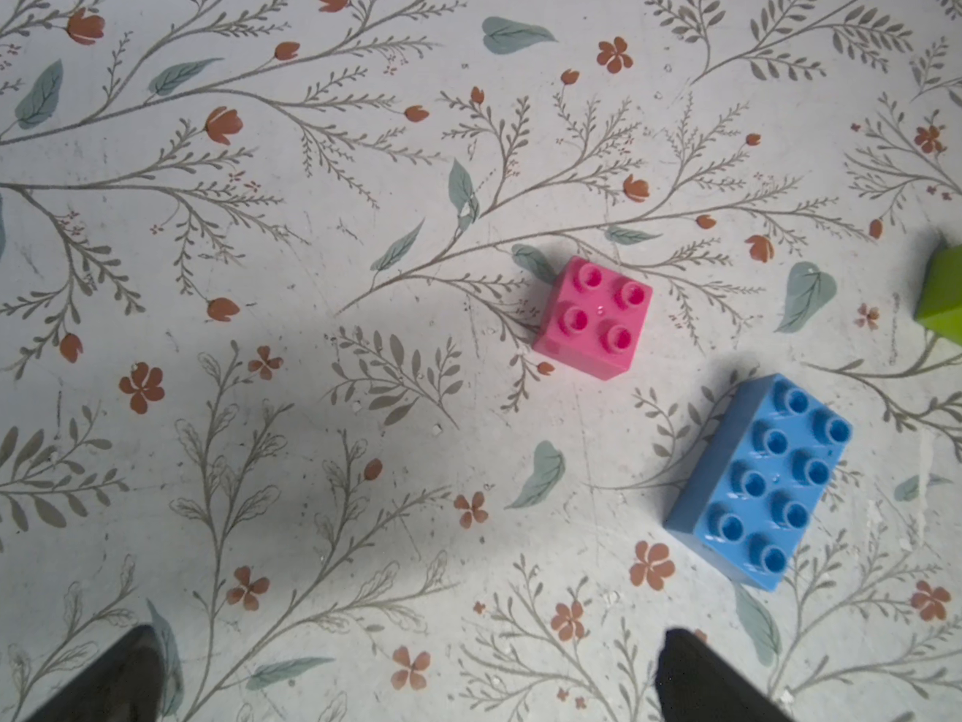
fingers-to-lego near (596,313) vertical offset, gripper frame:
1 inch up
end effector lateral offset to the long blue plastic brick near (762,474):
5 inches right
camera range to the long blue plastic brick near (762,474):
6 inches
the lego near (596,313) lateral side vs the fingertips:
Right
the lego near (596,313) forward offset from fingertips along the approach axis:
4 inches
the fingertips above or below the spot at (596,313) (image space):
Below
